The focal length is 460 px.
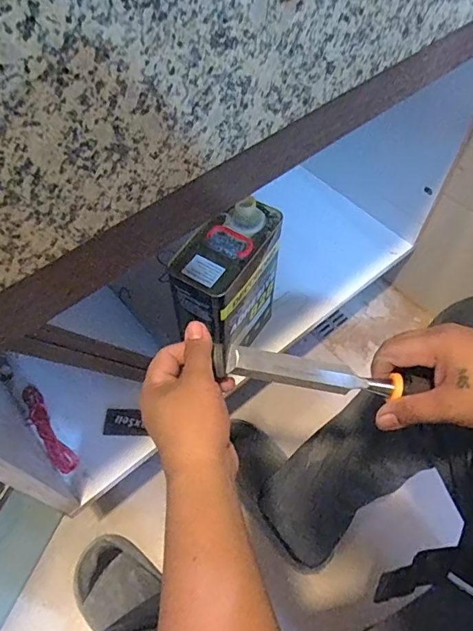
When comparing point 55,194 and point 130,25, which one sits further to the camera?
point 55,194

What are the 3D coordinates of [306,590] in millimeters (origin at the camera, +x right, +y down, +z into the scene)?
(111, 438, 738)

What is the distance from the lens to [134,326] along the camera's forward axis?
2.662ft

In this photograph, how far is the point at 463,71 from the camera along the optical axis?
0.682m

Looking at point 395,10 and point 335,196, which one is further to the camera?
point 335,196

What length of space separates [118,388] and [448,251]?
0.678 meters

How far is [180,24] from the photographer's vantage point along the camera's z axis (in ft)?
0.772

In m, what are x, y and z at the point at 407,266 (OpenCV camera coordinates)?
(0.369, -0.106, 1.001)

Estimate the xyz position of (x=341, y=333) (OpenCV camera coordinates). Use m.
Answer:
(0.231, 0.040, 1.021)

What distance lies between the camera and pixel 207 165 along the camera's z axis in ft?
1.046

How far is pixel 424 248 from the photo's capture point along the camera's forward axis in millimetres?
937

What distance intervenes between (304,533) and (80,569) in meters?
0.367

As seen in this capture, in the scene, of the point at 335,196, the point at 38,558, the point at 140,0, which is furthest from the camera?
the point at 335,196

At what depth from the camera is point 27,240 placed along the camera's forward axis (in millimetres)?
261

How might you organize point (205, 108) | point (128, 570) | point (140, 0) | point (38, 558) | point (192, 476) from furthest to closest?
point (38, 558)
point (128, 570)
point (192, 476)
point (205, 108)
point (140, 0)

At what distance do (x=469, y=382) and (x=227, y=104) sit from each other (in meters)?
0.260

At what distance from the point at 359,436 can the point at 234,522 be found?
385mm

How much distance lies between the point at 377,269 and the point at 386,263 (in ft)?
0.075

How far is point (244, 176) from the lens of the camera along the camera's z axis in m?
0.407

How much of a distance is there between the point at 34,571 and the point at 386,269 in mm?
840

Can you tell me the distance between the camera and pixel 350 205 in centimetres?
97.8

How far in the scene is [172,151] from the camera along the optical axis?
0.950 ft

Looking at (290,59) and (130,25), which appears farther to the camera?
(290,59)
